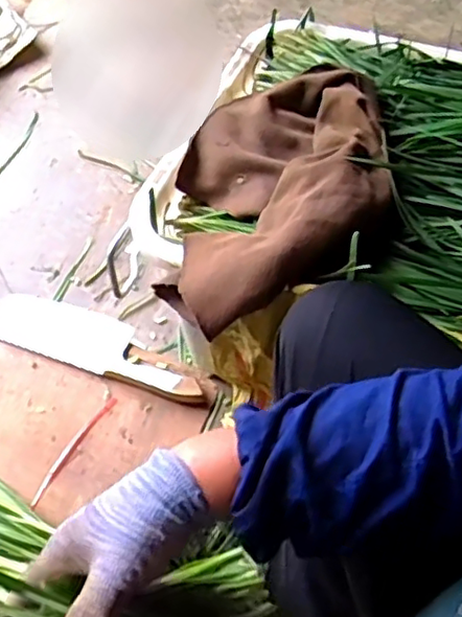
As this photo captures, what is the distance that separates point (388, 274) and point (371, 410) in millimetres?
296

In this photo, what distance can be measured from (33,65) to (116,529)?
1363 millimetres

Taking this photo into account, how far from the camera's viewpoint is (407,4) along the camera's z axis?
165.2cm

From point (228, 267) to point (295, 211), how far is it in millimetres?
97

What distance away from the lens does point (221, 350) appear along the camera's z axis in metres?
0.850

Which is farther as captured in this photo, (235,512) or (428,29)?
(428,29)

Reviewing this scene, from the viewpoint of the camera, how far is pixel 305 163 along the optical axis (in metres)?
0.731

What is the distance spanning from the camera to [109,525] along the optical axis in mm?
411

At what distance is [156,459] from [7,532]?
0.925ft

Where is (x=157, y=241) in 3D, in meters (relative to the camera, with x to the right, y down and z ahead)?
(-0.082, -0.075, 0.719)

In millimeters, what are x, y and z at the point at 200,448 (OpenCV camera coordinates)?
(-20, 91, 434)

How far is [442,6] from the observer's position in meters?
1.633

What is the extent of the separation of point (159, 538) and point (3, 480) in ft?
1.125

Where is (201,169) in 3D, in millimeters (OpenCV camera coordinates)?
(-37, -173, 804)

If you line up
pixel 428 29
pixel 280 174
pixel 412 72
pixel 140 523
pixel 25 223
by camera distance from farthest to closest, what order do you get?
pixel 428 29 > pixel 25 223 > pixel 412 72 > pixel 280 174 > pixel 140 523

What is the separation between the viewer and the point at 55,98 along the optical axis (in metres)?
1.479

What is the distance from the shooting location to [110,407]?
2.403 feet

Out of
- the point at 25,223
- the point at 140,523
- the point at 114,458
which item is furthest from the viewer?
the point at 25,223

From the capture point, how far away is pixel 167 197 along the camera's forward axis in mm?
788

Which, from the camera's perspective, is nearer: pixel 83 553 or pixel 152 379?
pixel 83 553

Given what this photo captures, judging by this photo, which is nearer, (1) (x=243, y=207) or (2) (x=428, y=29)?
(1) (x=243, y=207)

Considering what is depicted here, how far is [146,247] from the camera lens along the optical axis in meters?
0.720

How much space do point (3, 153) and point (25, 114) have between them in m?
0.122
